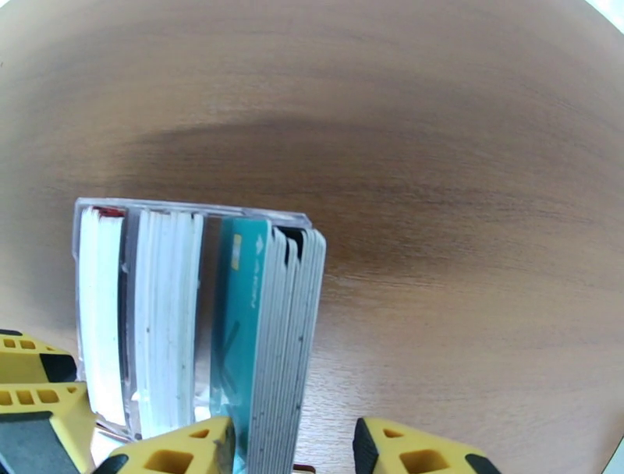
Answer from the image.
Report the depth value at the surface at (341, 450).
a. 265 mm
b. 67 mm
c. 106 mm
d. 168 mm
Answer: d.
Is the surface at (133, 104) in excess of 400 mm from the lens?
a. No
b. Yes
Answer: a.
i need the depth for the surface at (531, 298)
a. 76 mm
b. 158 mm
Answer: b.
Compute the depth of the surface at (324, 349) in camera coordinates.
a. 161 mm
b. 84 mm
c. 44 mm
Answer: a.
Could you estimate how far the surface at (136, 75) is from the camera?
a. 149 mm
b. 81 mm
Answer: a.
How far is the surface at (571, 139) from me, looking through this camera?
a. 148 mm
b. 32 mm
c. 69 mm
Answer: a.
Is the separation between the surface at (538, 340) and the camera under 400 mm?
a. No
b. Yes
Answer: b.
